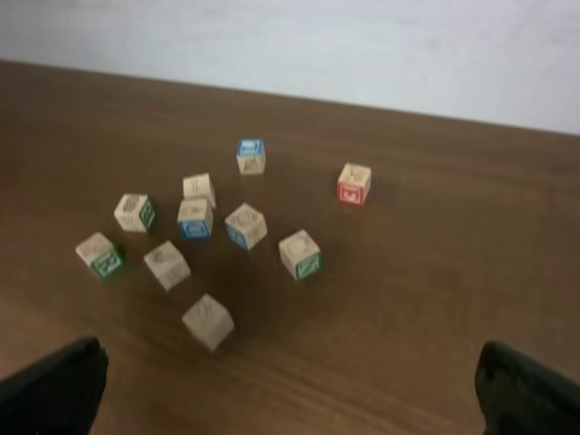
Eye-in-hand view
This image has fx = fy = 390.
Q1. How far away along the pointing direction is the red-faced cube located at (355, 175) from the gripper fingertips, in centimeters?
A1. ~34.6 cm

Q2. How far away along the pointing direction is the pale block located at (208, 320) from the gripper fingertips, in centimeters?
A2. ~19.5 cm

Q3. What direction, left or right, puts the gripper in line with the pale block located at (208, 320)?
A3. left

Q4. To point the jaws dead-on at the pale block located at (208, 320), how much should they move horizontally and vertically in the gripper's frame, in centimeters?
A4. left by 7.0 cm, then down by 14.9 cm

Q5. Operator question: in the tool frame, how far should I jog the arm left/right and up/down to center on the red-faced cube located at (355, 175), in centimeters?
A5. right by 7.2 cm, then down by 7.0 cm

